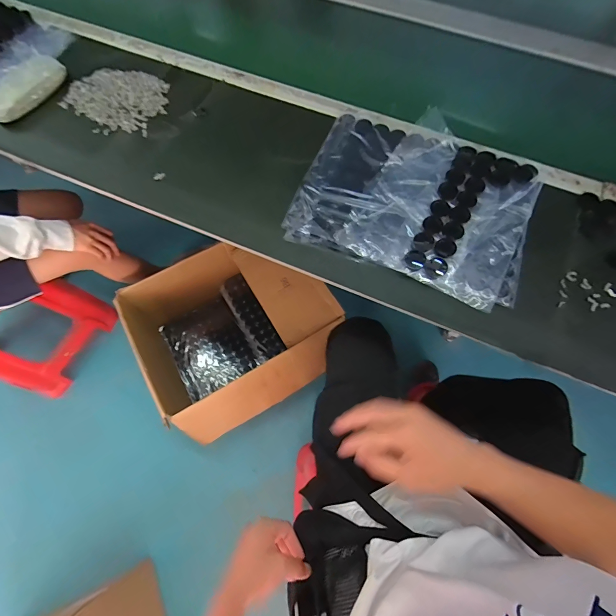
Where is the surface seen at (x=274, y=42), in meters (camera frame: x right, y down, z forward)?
(-0.139, -1.099, 1.338)

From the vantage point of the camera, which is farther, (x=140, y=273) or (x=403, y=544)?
(x=140, y=273)

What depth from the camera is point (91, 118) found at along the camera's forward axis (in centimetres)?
59.3

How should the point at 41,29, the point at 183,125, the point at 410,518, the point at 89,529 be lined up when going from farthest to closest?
the point at 89,529
the point at 41,29
the point at 183,125
the point at 410,518

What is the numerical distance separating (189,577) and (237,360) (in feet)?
2.268

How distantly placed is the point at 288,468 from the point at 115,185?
3.126 ft

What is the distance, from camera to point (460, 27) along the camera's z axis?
2.981 feet

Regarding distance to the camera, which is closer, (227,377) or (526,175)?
(526,175)

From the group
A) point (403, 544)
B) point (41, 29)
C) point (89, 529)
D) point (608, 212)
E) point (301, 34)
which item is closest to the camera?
point (403, 544)

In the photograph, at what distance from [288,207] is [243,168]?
0.109 metres

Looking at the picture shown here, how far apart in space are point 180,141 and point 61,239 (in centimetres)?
39.7

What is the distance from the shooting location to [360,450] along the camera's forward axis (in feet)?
1.229

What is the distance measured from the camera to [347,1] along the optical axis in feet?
3.679

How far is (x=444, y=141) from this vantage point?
55.0 centimetres

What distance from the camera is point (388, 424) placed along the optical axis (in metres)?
0.358

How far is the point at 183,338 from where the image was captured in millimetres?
1141

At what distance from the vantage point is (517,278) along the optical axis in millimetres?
466

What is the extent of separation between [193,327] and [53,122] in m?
0.702

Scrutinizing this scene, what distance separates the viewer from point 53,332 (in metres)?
1.413

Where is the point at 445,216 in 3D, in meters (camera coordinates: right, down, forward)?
(0.208, -0.138, 0.488)

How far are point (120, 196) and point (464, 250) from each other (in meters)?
0.559

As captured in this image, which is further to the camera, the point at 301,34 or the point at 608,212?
the point at 301,34

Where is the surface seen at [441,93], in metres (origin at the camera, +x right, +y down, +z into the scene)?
(0.443, -0.713, 1.079)
